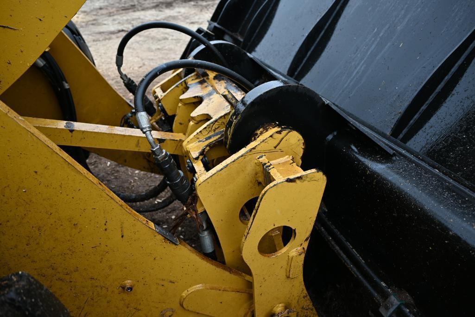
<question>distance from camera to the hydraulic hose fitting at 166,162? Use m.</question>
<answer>1.38 meters.</answer>
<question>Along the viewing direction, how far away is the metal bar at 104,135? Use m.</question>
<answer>1.58 meters.</answer>
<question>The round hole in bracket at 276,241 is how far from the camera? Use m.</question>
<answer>1.50 meters.</answer>
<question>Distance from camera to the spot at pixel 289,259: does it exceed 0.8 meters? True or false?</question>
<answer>True.</answer>
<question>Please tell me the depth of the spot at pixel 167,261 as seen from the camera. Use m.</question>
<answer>1.36 meters.</answer>
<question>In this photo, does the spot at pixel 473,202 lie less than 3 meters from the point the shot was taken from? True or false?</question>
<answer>True.</answer>
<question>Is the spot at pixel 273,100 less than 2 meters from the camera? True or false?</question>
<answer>True.</answer>
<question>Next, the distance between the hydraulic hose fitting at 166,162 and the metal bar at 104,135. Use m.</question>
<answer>0.30 meters.</answer>
